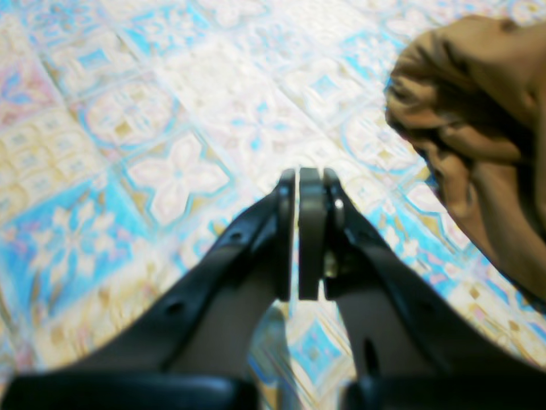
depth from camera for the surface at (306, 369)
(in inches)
8.3 inches
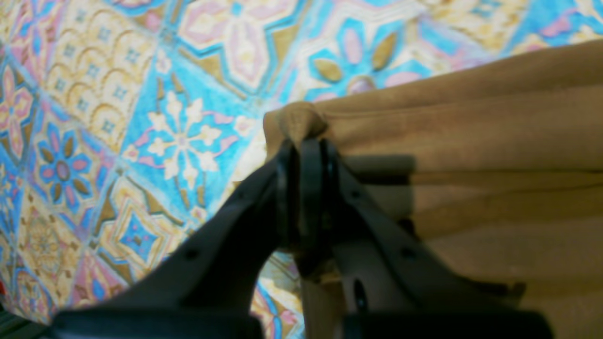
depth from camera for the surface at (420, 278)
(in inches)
2.2 inches
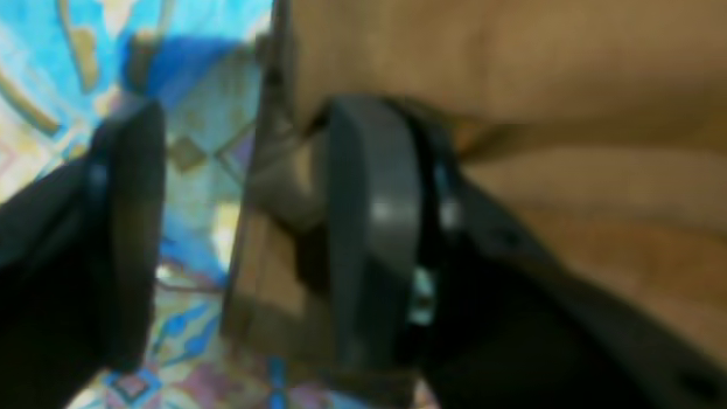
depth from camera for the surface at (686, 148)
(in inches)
5.7 inches
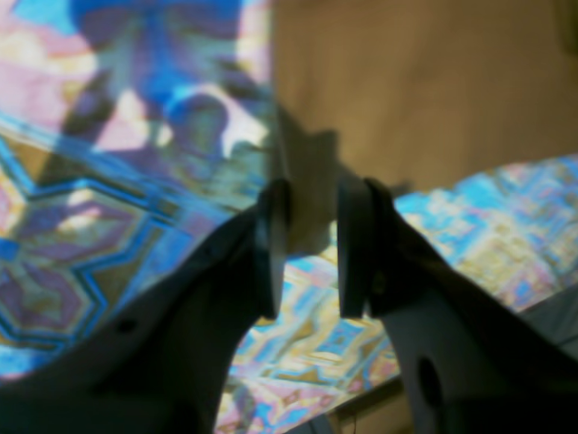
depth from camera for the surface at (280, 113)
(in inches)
5.0 inches
